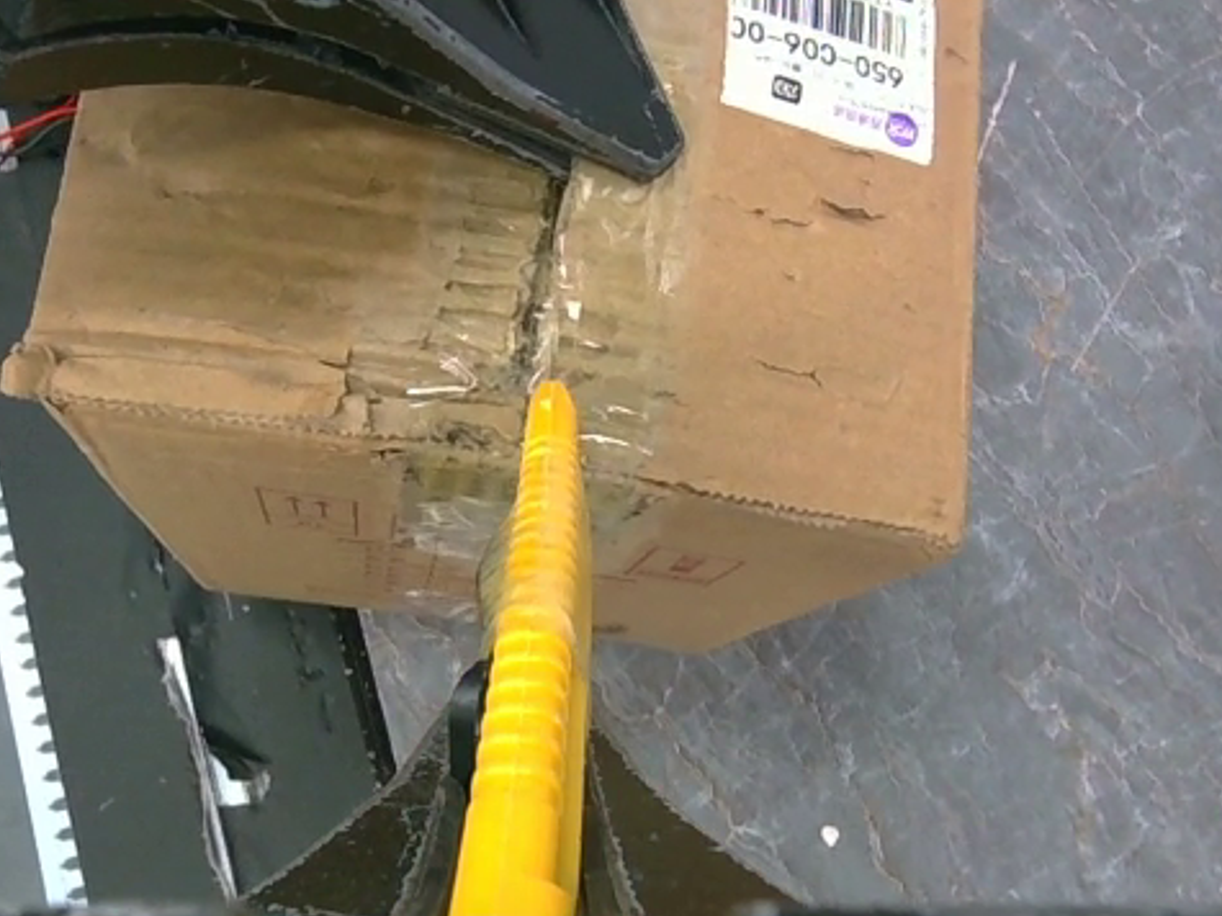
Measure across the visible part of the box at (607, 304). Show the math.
Real size ≈ 18.7 cm
Edge pixels: (37, 304), (971, 304)
Size in pixels = 971 - 37 = 934 px
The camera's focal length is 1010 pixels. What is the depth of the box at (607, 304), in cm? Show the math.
Depth = focal length * real size / size in pixels = 1010 * 18.7 / 934 = 20.2 cm
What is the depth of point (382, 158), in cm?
20.0
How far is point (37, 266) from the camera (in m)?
0.408
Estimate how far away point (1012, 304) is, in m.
0.416
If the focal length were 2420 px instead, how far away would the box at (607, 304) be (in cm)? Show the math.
Depth = focal length * real size / size in pixels = 2420 * 18.7 / 934 = 48.5 cm
